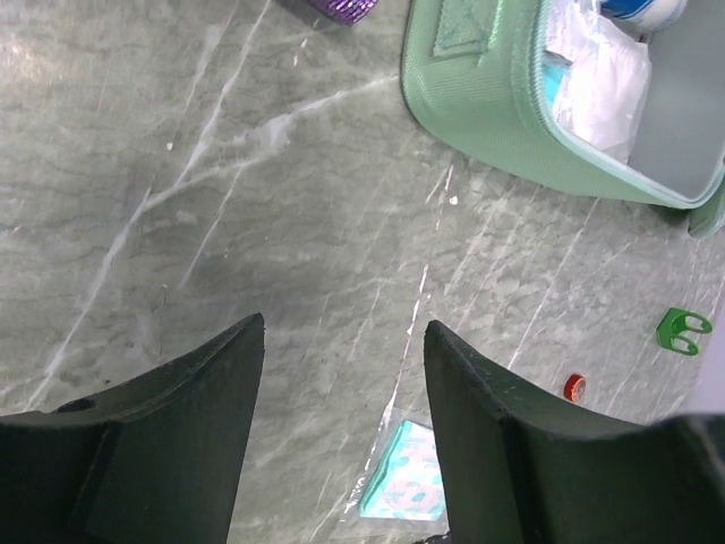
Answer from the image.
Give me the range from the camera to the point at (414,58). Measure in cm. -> 21.6 centimeters
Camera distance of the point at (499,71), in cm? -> 17.9 centimeters
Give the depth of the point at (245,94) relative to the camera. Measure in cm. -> 18.8 centimeters
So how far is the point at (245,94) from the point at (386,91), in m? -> 0.076 meters
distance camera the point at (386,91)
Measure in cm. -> 22.7 centimeters
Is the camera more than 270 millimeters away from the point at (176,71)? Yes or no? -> No
